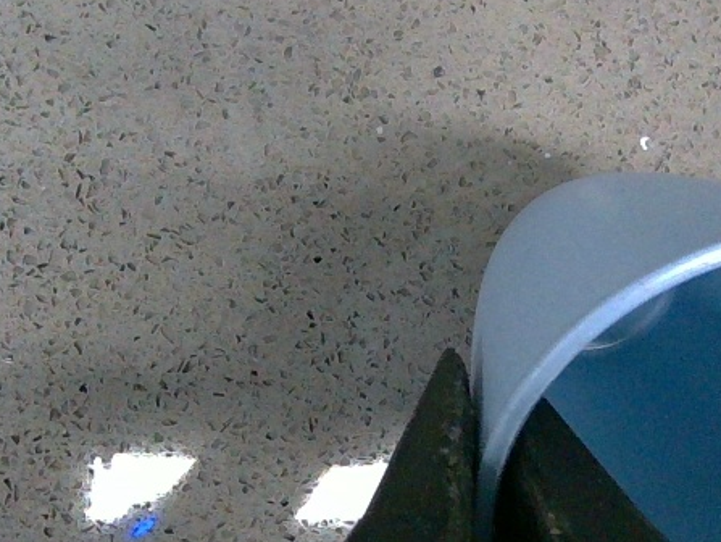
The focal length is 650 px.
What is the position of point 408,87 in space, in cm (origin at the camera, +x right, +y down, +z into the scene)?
(1.4, -5.3, 18.5)

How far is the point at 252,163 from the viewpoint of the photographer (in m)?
0.18

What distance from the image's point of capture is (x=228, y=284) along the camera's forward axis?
0.567ft

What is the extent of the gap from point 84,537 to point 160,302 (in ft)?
0.20

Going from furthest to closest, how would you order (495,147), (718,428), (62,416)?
(495,147), (62,416), (718,428)

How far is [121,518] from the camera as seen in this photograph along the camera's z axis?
165mm

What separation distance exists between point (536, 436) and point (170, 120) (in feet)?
0.44

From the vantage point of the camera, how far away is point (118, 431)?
16.6cm

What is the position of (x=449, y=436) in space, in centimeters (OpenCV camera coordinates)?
(1.1, 2.0, 7.6)

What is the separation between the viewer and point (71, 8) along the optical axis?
17.1cm

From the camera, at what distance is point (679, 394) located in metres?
0.15

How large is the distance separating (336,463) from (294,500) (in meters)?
0.01

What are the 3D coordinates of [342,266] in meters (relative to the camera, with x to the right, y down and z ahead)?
(-0.005, -0.001, 0.178)

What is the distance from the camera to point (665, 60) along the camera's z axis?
199 millimetres

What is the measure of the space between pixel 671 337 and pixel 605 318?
0.343ft

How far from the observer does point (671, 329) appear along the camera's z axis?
0.520ft

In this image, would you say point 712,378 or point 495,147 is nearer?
point 712,378

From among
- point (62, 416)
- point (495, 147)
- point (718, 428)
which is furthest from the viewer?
point (495, 147)

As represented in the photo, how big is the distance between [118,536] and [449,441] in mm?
122

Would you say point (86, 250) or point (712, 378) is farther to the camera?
point (86, 250)

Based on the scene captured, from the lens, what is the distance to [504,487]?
7.7cm

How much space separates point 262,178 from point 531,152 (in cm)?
7.9

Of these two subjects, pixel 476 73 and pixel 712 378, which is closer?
pixel 712 378
